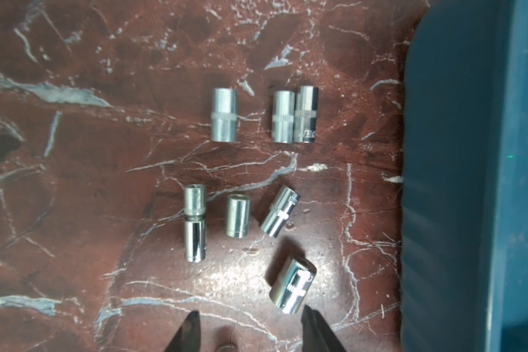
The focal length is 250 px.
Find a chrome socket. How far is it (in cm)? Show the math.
Location: (287, 199)
Edges: (266, 233), (292, 189)
Size in pixels = √((292 - 266)² + (233 - 189)²) = 51 px
Physical size ≈ 2.5 cm
Distance = focal length × physical size / size in pixels = 250 × 2.5 / 51 = 12.3 cm
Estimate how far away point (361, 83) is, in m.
0.137
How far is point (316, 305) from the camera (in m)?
0.154
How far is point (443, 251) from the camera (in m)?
0.109
